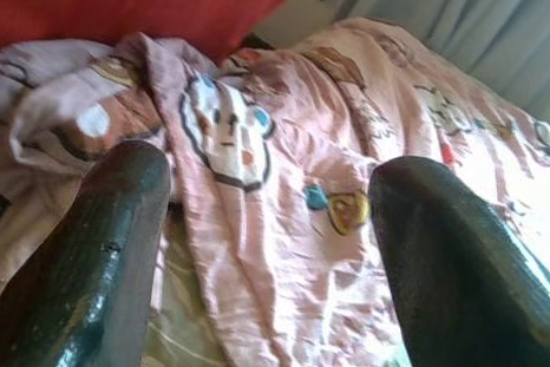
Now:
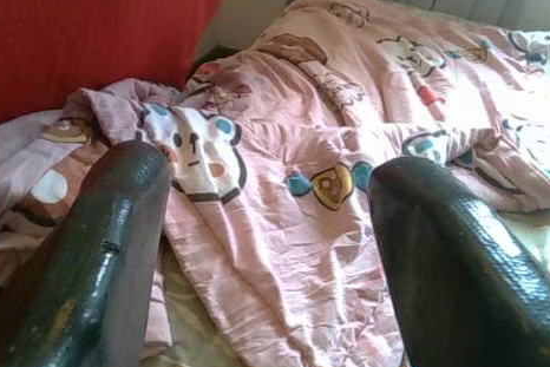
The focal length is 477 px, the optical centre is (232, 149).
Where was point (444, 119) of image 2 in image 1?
hidden
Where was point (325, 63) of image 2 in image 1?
[362, 89]
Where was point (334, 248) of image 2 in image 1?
[333, 270]
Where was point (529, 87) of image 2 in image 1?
[539, 179]
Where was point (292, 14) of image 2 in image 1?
[340, 31]
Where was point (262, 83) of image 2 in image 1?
[300, 87]
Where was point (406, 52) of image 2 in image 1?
[437, 106]
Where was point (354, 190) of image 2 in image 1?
[367, 222]
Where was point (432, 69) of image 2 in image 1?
[458, 130]
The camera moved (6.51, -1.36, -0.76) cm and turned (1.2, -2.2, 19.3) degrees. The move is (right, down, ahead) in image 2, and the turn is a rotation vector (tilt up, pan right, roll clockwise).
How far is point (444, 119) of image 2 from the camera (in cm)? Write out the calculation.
Match in image 1: hidden, so can't triangulate
Depth ≈ 91.4 cm
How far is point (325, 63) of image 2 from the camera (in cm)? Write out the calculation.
Match in image 1: (362, 89)
Lens distortion: small
With the camera's turn undone = (362, 89) rotated by (-1.2, 2.2, -19.3) degrees = (355, 55)
Parallax in x = 355 − 325 = 30 px
Pixels from centre = 355 − 232 = 123 px
Depth = (focal length × move right − pixels from centre × move ahead) / parallax = (477 × 6.51 − 123 × (-0.76)) / 30 = (3105.27 − (-93.48)) / 30 = 3198.75 / 30 = 106.6 cm
